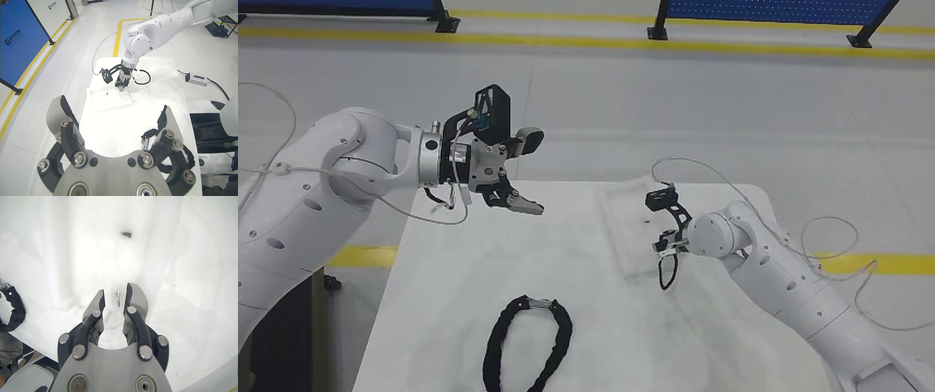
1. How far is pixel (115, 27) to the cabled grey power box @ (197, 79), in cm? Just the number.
222.0
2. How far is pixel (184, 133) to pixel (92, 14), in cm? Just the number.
415.8
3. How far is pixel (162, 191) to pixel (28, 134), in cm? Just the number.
165.7
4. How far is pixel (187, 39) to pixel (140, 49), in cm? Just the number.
227.2
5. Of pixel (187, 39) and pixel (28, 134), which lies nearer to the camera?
pixel (28, 134)
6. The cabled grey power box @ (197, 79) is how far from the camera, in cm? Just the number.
119.4
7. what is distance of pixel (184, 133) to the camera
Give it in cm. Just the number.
42.0
